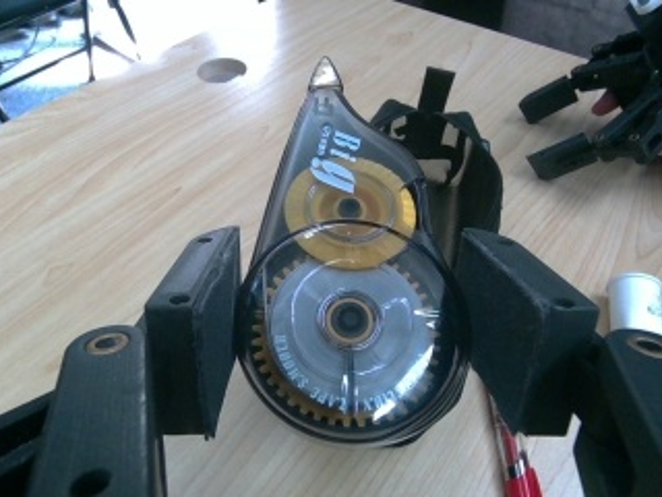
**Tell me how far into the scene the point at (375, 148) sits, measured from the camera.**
12.0 centimetres

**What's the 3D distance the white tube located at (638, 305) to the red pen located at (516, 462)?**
11.1 centimetres

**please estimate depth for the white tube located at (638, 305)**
24.5 centimetres

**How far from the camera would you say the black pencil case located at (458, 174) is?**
31.4 centimetres

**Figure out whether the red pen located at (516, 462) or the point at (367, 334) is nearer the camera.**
the point at (367, 334)

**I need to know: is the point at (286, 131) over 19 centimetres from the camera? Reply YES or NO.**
YES

